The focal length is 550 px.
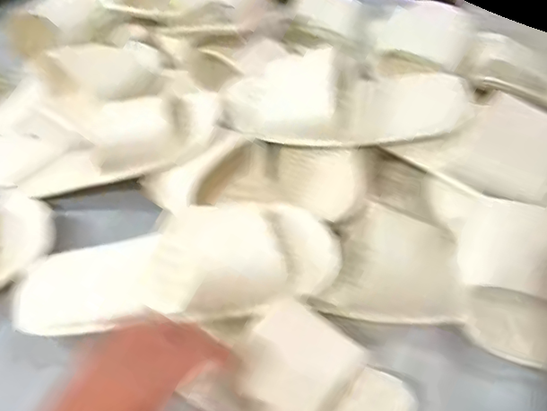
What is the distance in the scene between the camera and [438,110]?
0.526m

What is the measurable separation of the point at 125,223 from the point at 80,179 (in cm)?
6.3

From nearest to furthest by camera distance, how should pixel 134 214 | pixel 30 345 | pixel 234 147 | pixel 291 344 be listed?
pixel 291 344 → pixel 30 345 → pixel 234 147 → pixel 134 214

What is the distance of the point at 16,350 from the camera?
410 mm

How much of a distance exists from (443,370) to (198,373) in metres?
0.226

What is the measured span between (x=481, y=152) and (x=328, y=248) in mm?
162

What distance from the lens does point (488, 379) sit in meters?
0.426

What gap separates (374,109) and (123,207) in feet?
0.921

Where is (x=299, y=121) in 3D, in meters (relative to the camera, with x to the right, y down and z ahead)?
(0.024, -0.080, 0.527)

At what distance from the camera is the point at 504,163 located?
0.482 metres

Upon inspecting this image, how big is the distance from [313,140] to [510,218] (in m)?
0.188

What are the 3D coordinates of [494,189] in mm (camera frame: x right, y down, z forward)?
(191, -14, 479)

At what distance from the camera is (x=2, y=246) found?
482 millimetres

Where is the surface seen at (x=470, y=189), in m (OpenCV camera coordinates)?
(0.174, -0.014, 0.491)

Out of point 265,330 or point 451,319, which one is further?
point 451,319

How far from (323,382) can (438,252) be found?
175mm

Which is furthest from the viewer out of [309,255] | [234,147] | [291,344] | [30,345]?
[234,147]

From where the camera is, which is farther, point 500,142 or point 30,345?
point 500,142

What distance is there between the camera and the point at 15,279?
0.462 m

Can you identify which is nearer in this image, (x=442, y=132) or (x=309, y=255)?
(x=309, y=255)

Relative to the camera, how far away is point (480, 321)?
1.445ft

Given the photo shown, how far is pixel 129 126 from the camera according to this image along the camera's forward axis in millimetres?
557

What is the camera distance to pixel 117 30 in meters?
0.742
